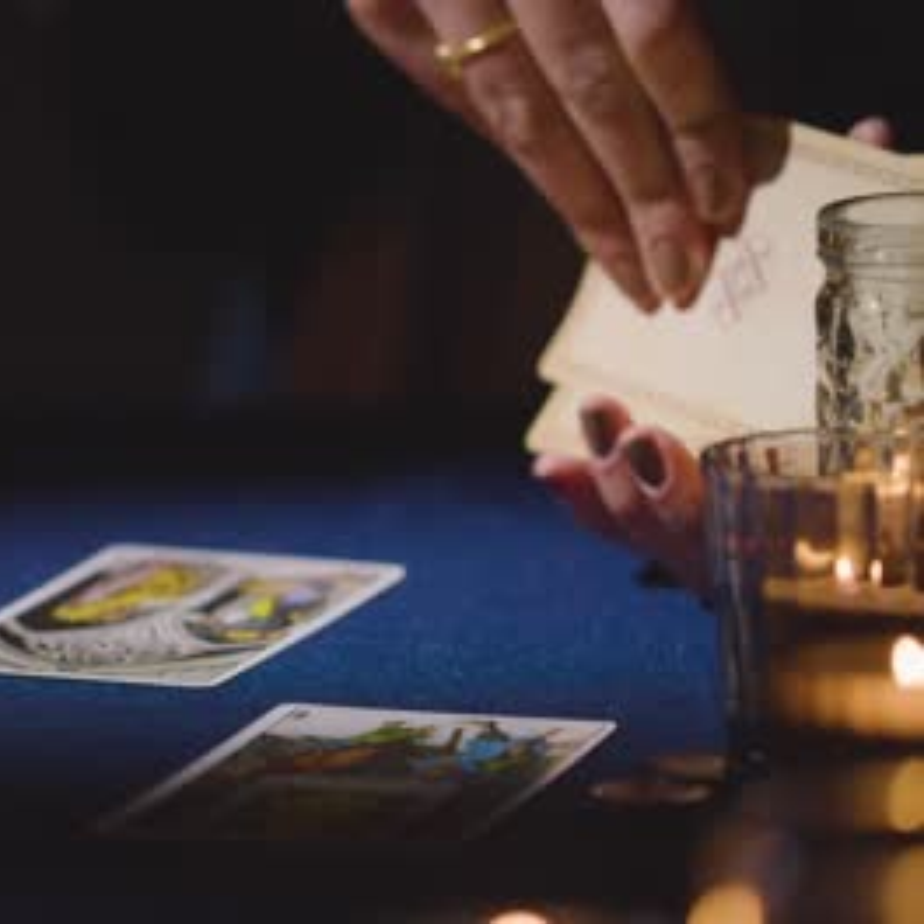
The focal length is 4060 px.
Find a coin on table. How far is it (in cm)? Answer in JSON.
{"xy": [649, 792], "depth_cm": 88.1}
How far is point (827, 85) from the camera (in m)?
1.58
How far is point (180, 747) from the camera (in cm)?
94.2
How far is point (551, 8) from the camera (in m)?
1.11
